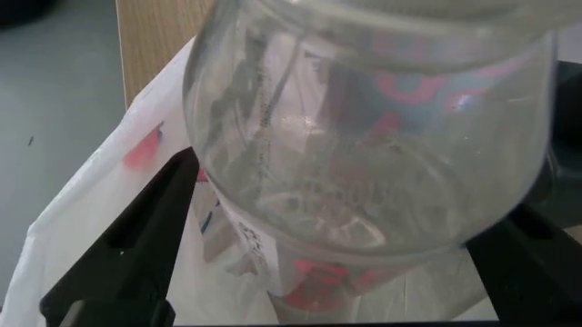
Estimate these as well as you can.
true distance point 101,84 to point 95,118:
14.3 cm.
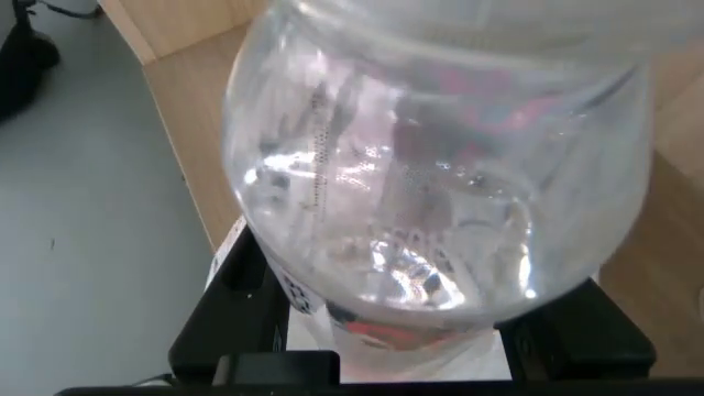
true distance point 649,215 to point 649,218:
0.4 cm.
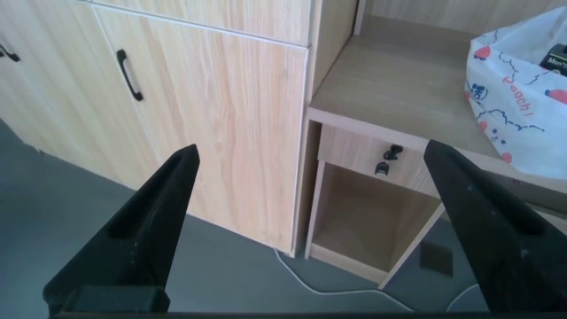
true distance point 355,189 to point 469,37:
56.3 cm.
